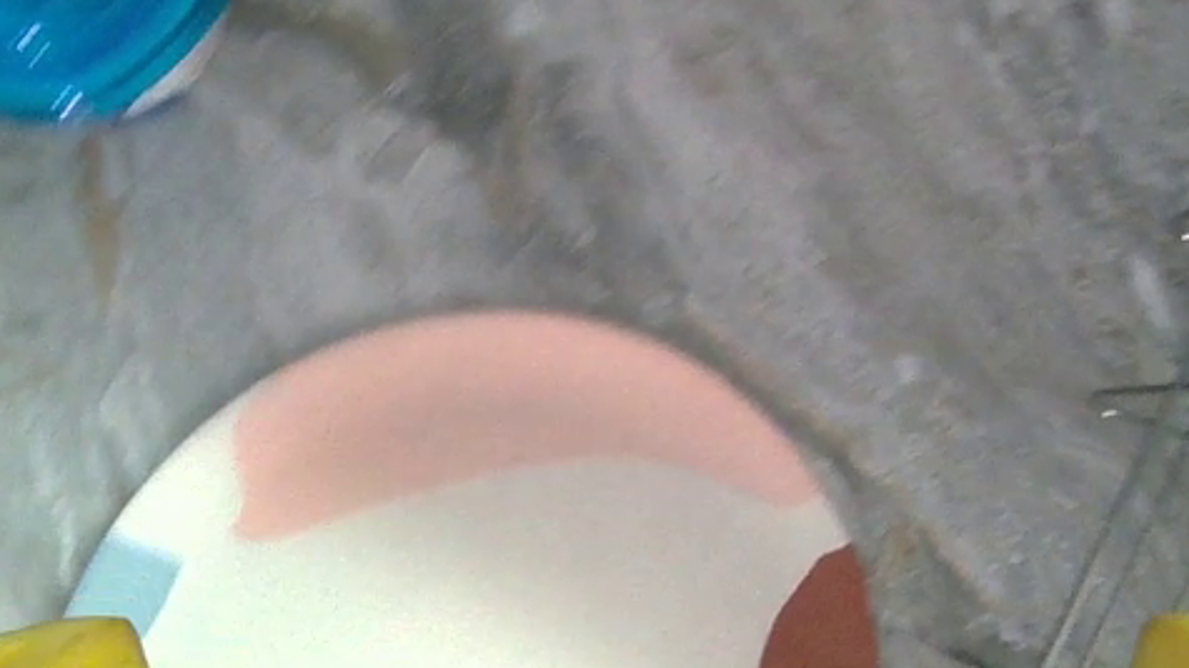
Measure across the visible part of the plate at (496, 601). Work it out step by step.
Real size ≈ 24.3 cm
Edge pixels: (71, 606), (867, 606)
Size in the image = 867 − 71 = 796 px
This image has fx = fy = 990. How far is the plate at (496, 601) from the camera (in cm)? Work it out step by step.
Distance from the camera = focal length × real size ÷ size in the image = 990 × 24.3 ÷ 796 = 30.2 cm
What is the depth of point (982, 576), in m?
0.352
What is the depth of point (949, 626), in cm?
34.7
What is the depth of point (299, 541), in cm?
28.5
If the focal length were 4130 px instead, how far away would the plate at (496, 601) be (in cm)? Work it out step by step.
Distance from the camera = focal length × real size ÷ size in the image = 4130 × 24.3 ÷ 796 = 126.1 cm
